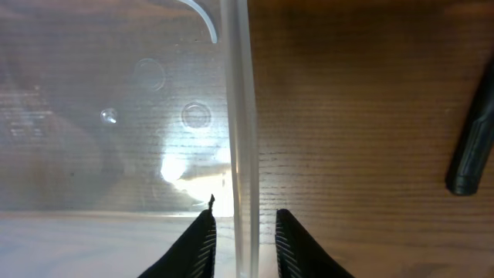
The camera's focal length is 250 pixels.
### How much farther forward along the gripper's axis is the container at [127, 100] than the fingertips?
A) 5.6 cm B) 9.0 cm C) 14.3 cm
B

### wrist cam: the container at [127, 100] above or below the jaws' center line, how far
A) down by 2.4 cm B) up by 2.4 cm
B

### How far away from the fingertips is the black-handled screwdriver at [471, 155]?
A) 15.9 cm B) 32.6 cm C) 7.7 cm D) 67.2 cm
A

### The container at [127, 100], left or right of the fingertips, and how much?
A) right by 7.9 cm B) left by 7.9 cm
B

